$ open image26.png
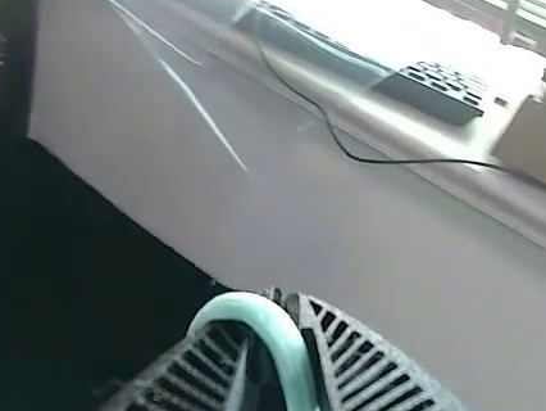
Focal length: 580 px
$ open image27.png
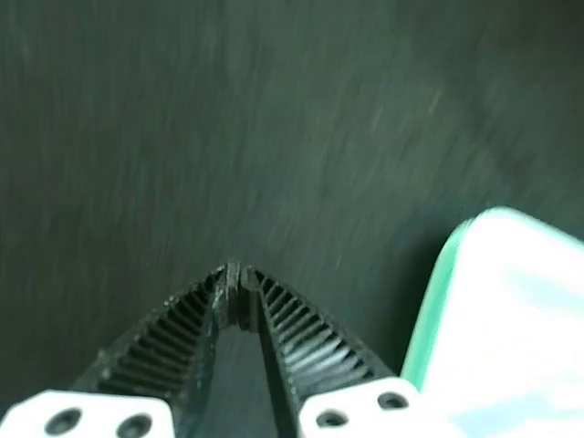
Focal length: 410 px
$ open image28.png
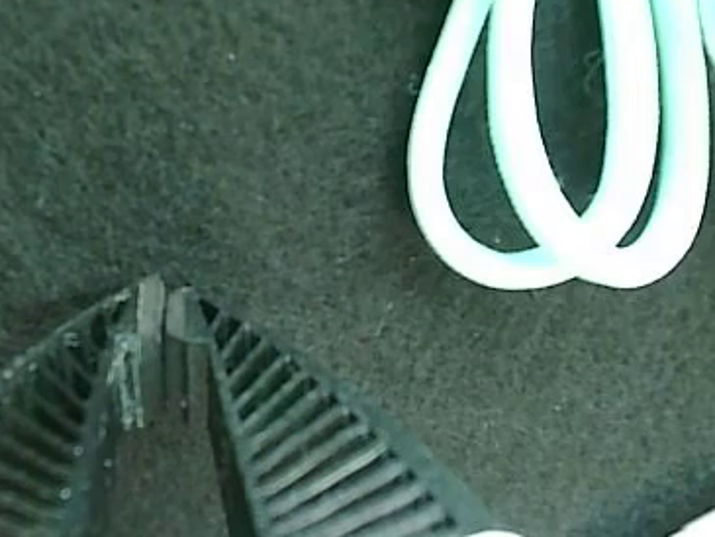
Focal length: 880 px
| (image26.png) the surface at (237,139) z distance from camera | 23 inches. |
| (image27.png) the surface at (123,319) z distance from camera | 9 inches. |
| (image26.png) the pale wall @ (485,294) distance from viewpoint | 19 inches. |
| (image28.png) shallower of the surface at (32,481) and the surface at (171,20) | The surface at (32,481). |
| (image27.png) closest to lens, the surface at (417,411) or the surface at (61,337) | The surface at (417,411). |
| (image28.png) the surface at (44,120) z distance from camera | 6 inches. |
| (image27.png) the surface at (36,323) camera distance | 8 inches. |
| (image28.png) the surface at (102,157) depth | 6 inches. |
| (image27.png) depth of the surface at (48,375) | 8 inches. |
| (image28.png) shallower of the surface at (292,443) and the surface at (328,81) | The surface at (292,443). |
